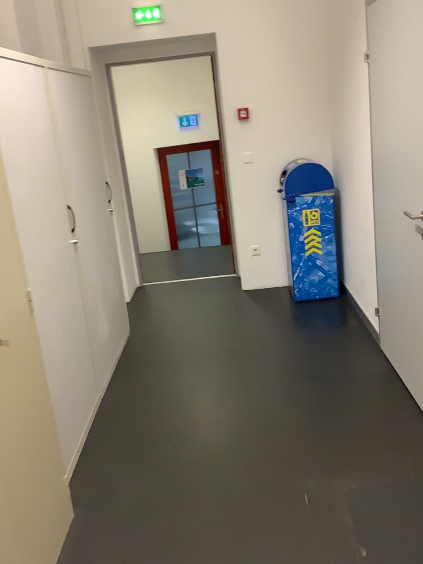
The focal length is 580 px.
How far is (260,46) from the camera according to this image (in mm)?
4433

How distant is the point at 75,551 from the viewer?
7.32 feet

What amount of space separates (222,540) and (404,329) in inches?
55.4

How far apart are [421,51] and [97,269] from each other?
2.29 m

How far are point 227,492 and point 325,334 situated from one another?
1.74 meters

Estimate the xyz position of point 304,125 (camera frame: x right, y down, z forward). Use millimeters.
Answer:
(752, -1271, 4622)

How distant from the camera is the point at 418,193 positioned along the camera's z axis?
2.51 meters

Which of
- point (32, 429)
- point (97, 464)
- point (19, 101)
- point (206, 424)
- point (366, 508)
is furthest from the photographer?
point (206, 424)

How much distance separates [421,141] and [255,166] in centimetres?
236

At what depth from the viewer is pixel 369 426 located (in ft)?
9.15

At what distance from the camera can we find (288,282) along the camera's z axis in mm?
4964

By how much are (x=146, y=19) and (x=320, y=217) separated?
203cm

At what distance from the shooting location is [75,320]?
3.06 metres

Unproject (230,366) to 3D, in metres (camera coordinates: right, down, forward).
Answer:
(0.12, 0.52, 3.59)

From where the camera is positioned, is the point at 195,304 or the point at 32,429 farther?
the point at 195,304

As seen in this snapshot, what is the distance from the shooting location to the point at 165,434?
2.93 meters

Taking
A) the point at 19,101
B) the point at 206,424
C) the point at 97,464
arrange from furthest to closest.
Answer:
the point at 206,424
the point at 97,464
the point at 19,101

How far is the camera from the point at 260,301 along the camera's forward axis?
4693 millimetres

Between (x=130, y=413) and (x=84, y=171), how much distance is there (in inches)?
61.9

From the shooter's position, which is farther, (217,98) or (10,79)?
(217,98)

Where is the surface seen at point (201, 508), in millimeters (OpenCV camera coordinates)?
(-42, 912, 2381)

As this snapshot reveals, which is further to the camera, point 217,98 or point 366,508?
point 217,98

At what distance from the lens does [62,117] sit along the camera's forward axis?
318 cm
